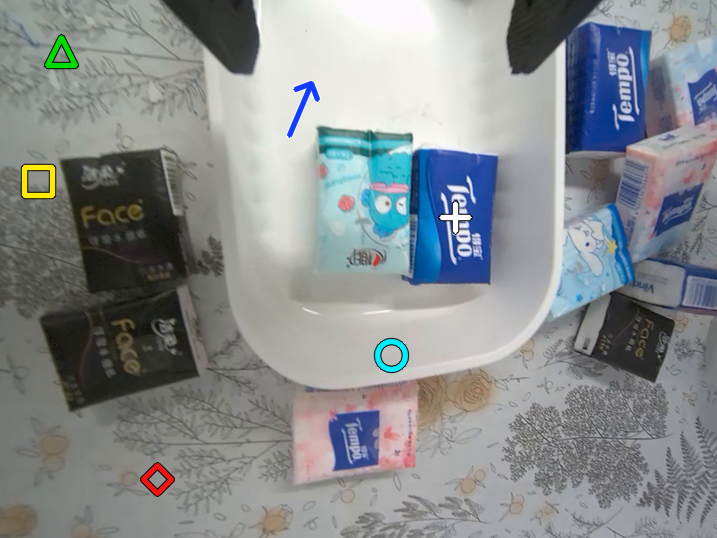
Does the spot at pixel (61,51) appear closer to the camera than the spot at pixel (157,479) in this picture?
Yes.
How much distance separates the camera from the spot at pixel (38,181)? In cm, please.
19.5 centimetres.
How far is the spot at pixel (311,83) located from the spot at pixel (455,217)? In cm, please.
11.0 centimetres.
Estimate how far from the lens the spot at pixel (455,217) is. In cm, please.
19.7 centimetres.
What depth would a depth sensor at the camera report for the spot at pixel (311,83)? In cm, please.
20.6 centimetres.
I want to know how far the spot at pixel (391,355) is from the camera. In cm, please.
18.6 centimetres.
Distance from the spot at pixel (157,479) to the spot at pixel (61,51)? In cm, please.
22.5 centimetres.
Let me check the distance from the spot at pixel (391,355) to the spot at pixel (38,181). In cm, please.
20.1 centimetres.
